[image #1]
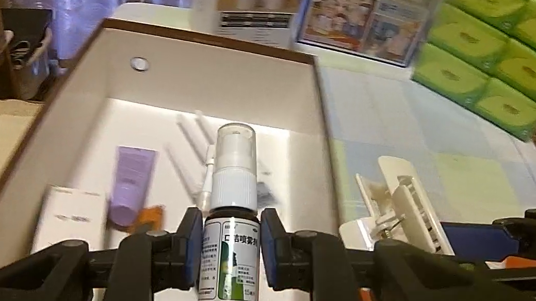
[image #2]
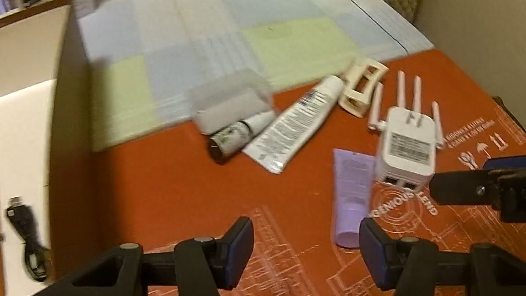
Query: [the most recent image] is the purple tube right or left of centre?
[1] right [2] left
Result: [1]
